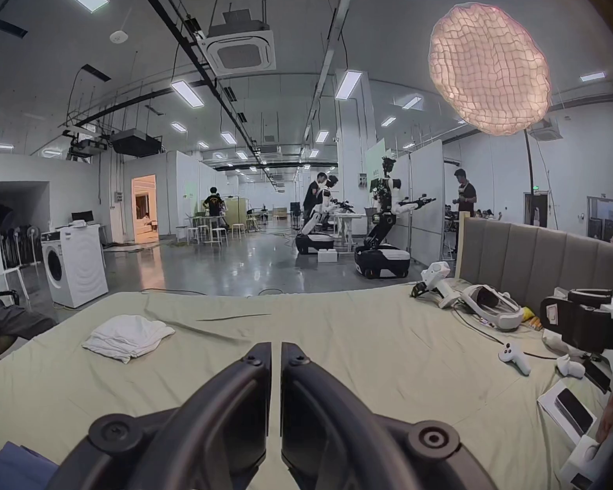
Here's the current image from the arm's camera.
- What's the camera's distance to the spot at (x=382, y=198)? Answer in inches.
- 106.9 in
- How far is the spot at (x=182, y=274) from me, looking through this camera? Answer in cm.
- 290.0 cm
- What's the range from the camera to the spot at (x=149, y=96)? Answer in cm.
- 330.0 cm
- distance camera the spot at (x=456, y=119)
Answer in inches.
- 230.1 in
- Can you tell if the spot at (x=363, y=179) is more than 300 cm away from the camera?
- Yes
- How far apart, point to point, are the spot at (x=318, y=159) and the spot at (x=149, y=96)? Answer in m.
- 5.390 m
